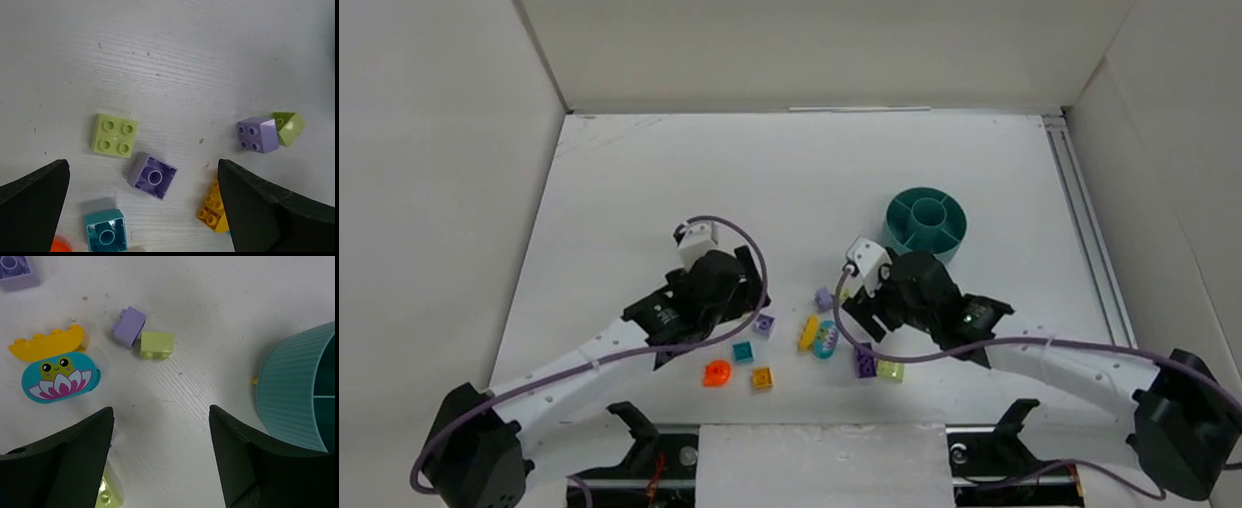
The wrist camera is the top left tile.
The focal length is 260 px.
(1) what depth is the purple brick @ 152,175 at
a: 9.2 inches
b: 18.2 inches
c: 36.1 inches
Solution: a
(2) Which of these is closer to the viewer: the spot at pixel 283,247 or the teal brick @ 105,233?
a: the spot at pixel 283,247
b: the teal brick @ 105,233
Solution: a
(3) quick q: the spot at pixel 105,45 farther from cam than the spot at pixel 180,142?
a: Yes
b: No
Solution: b
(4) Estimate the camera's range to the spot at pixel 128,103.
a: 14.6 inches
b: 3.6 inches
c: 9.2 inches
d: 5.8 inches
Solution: c
